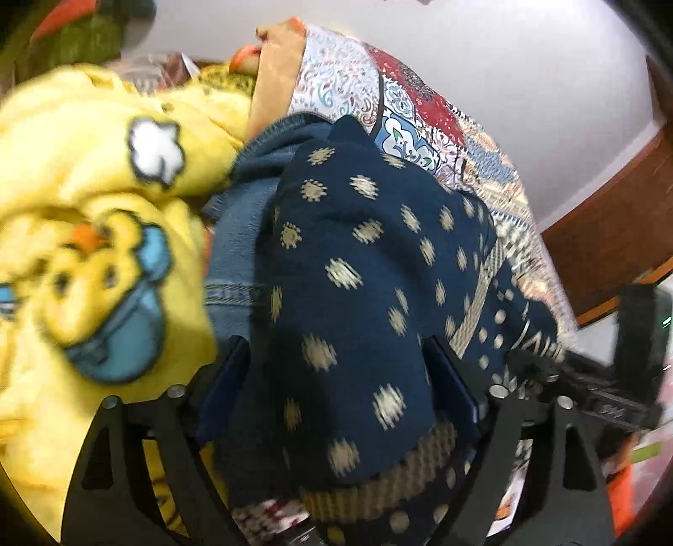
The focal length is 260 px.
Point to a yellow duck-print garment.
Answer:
[93,235]

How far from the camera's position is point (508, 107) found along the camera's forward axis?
93.6 centimetres

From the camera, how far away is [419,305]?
0.10 meters

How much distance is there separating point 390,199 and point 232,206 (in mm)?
101

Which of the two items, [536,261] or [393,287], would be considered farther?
[536,261]

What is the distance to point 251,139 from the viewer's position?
0.18m

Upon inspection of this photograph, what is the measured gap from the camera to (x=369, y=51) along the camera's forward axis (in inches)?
11.38

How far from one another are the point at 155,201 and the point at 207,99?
0.416 ft

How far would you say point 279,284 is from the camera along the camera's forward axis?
93 mm

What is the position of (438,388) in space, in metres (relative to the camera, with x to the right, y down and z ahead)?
(0.038, 0.044, 0.086)

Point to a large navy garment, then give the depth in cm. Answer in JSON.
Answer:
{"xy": [358, 269], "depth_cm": 8.7}

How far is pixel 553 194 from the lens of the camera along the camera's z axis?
1458mm

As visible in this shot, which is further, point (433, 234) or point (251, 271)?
point (251, 271)

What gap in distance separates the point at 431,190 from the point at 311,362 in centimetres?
9.5

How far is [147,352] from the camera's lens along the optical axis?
2.95 inches

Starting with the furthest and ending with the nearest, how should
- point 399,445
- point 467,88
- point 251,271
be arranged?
point 467,88 > point 251,271 > point 399,445

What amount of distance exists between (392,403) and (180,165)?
0.492 ft

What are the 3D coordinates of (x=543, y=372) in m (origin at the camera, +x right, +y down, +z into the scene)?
(0.144, 0.071, 0.128)

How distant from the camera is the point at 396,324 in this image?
84 mm
